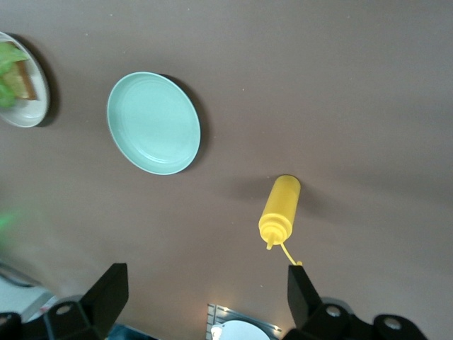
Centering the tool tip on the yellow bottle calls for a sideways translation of 7.8 cm to the right.
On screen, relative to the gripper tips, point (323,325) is lower.
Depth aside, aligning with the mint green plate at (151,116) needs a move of 13.3 cm to the left and 12.2 cm up.
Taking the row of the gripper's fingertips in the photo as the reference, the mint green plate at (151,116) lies above it.
